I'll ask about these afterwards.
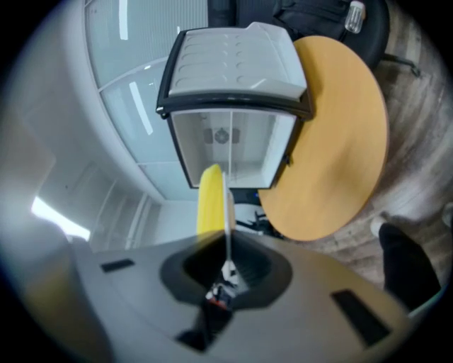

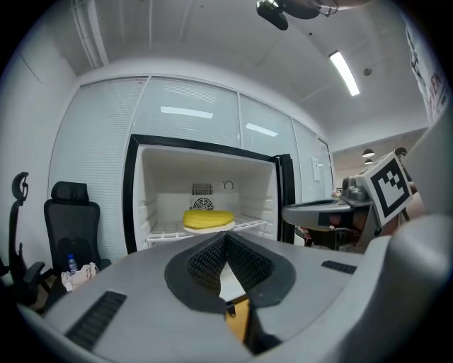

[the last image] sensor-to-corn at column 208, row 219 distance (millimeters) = 265
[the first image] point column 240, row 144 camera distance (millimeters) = 579
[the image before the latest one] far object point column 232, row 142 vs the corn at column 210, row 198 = point column 232, row 142
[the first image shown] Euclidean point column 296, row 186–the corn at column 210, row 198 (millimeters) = 367
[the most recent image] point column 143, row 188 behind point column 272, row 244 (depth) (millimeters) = 112
